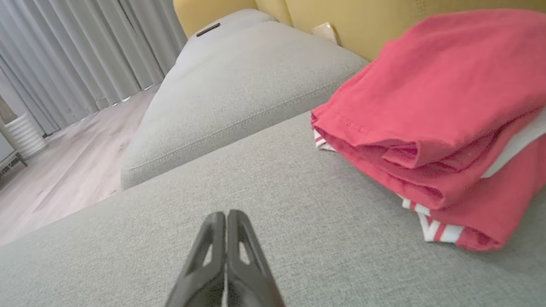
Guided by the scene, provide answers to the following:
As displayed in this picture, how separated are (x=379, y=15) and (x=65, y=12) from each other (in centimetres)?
371.0

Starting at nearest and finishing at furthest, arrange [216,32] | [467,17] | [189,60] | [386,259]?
[386,259] → [467,17] → [189,60] → [216,32]

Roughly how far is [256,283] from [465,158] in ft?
0.51

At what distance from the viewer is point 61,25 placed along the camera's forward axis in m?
3.35

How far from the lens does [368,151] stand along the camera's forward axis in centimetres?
23.0

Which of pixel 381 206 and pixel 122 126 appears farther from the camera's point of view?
pixel 122 126

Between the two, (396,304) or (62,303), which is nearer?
(396,304)

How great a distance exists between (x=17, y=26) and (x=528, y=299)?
172.42 inches

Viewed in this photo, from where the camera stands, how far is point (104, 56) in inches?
139.22

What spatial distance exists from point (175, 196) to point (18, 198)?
2271 mm

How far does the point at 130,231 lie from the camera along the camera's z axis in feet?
1.03

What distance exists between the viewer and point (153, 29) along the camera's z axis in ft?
11.56

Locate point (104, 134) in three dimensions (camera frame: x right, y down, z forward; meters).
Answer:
(-1.328, -0.159, 2.555)

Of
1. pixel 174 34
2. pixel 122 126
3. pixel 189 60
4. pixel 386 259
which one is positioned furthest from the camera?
pixel 174 34

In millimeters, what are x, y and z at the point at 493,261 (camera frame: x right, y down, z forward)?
(111, 55, 181)

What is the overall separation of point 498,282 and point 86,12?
4044 mm

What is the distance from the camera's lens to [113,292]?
0.796 ft

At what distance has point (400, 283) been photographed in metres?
0.18

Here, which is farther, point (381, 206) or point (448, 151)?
point (381, 206)

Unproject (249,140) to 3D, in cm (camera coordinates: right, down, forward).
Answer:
(-3.1, -1.7, 43.9)

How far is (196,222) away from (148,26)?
3.71 m

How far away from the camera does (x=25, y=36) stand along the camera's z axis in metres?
3.32

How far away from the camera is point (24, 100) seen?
3548 millimetres
